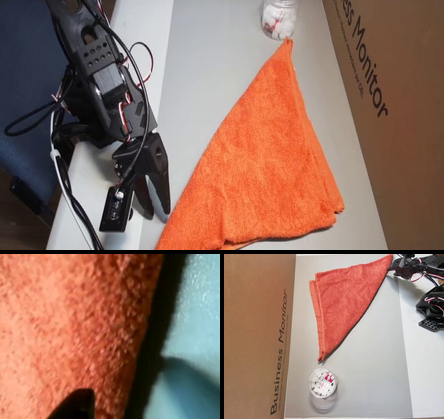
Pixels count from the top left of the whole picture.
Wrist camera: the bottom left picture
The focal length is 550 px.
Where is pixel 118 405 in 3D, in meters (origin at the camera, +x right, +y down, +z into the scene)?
(0.002, 0.019, 0.154)

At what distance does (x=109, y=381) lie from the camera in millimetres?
152

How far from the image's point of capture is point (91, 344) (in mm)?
154

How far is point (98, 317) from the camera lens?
0.491 ft

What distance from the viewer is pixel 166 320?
0.505ft

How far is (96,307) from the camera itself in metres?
0.15

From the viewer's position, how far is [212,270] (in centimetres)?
13.9

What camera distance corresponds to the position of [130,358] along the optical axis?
5.88 inches

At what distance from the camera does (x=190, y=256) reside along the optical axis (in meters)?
0.14

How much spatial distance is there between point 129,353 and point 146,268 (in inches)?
0.95

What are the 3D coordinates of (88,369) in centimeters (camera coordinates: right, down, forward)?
(-0.6, 0.9, 15.6)

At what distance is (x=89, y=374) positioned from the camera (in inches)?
6.15

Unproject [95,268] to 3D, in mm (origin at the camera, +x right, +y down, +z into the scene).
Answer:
(-4, -18, 145)
